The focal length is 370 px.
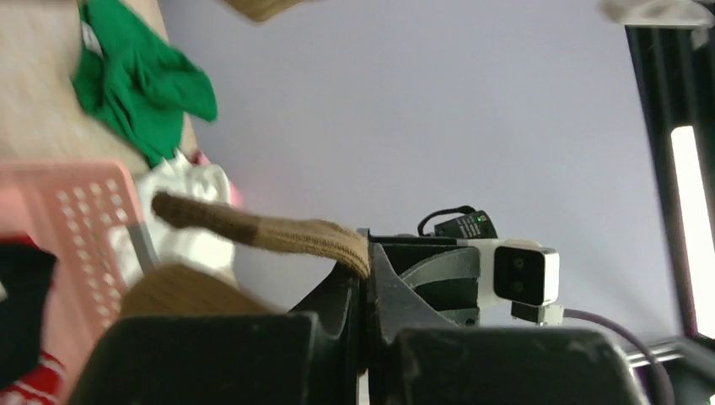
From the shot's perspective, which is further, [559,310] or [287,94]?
[287,94]

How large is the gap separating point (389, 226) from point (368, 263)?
70.8 centimetres

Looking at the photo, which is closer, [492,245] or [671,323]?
[492,245]

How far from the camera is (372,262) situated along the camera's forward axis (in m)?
0.118

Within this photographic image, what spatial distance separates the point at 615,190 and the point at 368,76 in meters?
0.610

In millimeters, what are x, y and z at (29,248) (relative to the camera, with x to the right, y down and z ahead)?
(-273, 37, 294)

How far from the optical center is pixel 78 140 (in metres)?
0.412

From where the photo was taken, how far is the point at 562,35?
788 mm

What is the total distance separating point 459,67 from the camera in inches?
31.24

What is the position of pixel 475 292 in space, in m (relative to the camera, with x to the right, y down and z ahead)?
(0.087, 0.069, 0.280)

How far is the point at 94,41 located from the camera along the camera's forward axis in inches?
18.43

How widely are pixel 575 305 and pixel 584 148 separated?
0.359m

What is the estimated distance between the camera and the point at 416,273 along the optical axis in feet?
0.785

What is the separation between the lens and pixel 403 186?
32.06 inches

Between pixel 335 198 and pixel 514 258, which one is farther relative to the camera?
pixel 335 198

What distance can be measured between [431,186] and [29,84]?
2.198ft

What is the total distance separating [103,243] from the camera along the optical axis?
0.349 m
